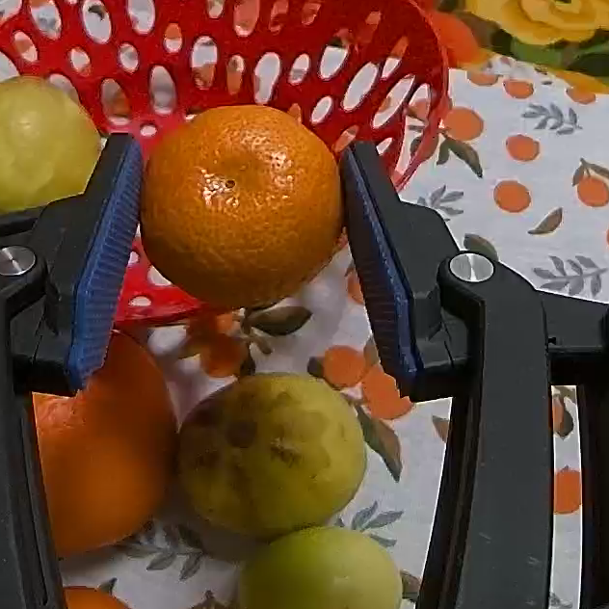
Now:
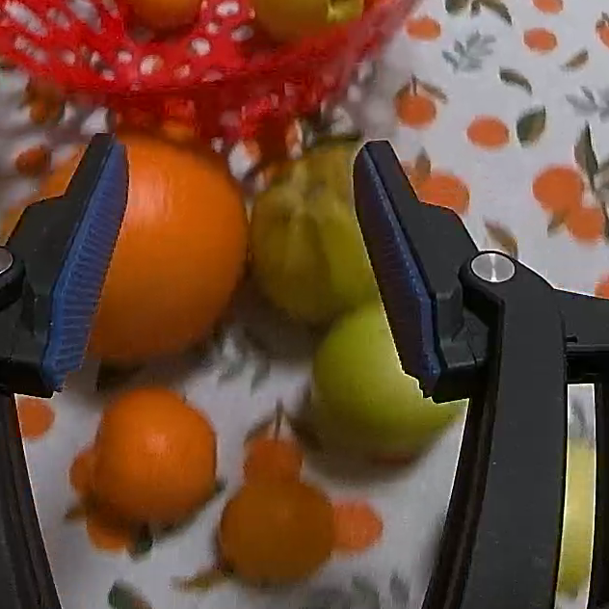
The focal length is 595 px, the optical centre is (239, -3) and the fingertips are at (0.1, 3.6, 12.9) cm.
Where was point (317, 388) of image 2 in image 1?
[247, 587]
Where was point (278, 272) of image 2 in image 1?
[204, 502]
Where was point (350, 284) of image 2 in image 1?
[279, 522]
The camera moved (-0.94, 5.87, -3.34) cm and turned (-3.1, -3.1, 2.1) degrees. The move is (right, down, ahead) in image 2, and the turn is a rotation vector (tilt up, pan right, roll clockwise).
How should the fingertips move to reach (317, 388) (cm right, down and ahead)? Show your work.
In image 1: (247, 587)
Lens distortion: too large to triangulate
Depth: about 15.2 cm
Right of the camera: about 2.4 cm
Down from the camera: about 12.0 cm
Offset = (right, down, depth) - fingertips = (2.4, 12.0, 15.2) - (0.1, 3.6, 12.9) = (2.3, 8.4, 2.3) cm
Between the fingers? no
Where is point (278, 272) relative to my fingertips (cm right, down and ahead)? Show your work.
In image 1: (204, 502)
Lens distortion: too large to triangulate
Depth: about 17.2 cm
Right of the camera: about 1.2 cm
Down from the camera: about 8.6 cm
Offset = (right, down, depth) - fingertips = (1.2, 8.6, 17.2) - (0.1, 3.6, 12.9) = (1.1, 5.0, 4.3) cm
Between the fingers? no
